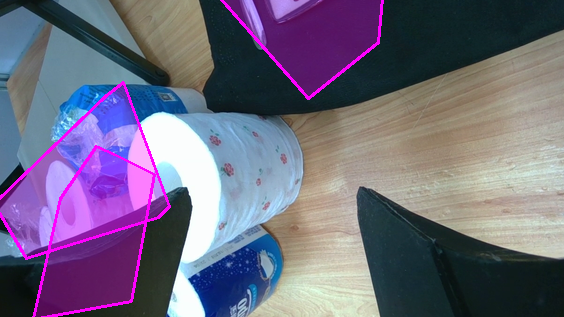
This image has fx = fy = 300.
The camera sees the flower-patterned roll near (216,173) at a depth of 0.193 m.
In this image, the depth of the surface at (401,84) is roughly 0.218 m.
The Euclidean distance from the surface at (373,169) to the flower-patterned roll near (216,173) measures 0.131 m.
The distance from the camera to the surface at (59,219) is 0.344 m.
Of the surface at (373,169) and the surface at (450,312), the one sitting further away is the surface at (373,169).
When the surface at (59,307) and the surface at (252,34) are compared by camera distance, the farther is the surface at (252,34).
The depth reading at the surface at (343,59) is 0.237 m.
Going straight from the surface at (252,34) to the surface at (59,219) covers 0.305 m.
